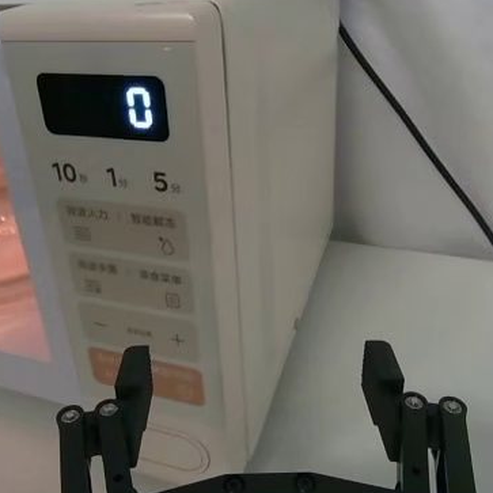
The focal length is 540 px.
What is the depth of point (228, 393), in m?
0.24
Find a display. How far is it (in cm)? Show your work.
Position in the image: (83, 105)
Opposite edges: (102, 136), (104, 75)
Span in the image = sqrt((104 - 102)^2 + (136 - 75)^2) = 61 px
Physical span ≈ 2.3 cm
Distance from the camera = focal length * physical span / span in the image = 540 * 2.3 / 61 = 20.4 cm
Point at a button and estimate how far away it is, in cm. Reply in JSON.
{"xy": [118, 327], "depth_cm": 24.0}
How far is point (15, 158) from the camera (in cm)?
21.8
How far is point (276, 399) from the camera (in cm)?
34.6
